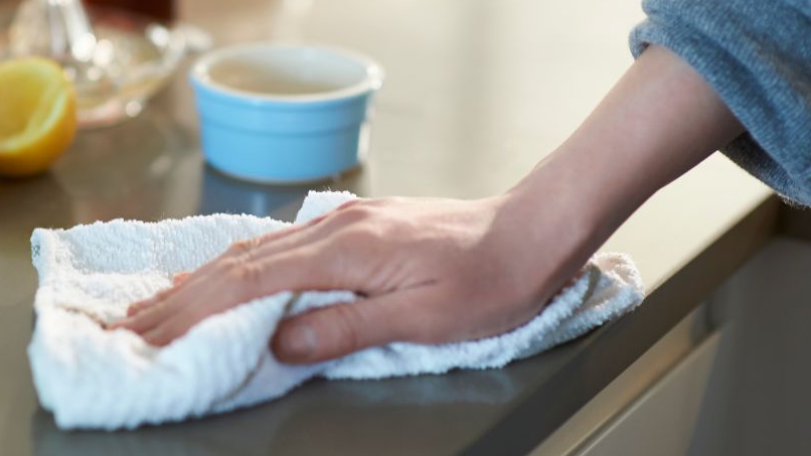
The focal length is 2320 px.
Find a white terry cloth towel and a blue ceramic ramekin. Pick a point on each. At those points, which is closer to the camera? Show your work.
White terry cloth towel: at (235, 333), depth ≈ 93.7 cm
Blue ceramic ramekin: at (285, 111), depth ≈ 115.5 cm
Depths: 93.7 < 115.5
Closer: white terry cloth towel
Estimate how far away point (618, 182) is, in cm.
99.4
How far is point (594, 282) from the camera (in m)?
1.021
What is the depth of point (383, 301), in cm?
96.8
